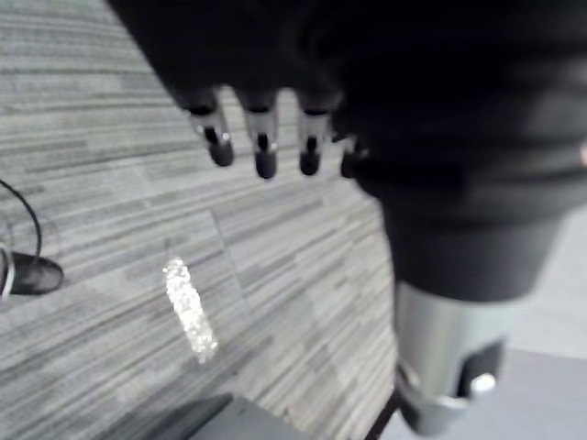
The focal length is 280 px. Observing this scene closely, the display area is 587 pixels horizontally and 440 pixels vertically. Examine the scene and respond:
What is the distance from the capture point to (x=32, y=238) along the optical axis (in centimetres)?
46.3

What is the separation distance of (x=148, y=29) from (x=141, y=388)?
659mm

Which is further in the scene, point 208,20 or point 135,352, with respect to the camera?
point 135,352

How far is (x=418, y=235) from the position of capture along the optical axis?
63mm

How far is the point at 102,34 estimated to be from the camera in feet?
1.868

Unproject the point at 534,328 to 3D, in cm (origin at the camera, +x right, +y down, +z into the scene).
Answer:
(99.4, 43.3, 116.9)

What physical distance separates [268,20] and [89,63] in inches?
27.16

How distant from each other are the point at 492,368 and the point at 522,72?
0.069 meters

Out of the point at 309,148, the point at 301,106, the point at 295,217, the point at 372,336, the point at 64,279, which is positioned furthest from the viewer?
the point at 372,336

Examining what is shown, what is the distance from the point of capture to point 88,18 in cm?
55.4

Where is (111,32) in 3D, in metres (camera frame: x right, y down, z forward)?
(-0.394, -0.406, 0.581)

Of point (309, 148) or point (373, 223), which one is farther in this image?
point (373, 223)

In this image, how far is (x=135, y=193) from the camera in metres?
0.580

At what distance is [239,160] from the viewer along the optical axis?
0.768m

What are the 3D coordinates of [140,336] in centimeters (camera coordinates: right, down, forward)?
(-31.8, 22.0, 55.6)

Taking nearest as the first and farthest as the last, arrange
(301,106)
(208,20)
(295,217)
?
1. (208,20)
2. (301,106)
3. (295,217)

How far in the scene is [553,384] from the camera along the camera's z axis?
1014 millimetres

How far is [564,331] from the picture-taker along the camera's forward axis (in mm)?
1104

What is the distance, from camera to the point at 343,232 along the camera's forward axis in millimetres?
1061

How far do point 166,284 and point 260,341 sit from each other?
300mm

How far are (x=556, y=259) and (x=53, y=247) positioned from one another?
1527 mm

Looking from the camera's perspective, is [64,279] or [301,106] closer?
[301,106]

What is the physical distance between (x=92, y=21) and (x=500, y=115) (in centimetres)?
79.0
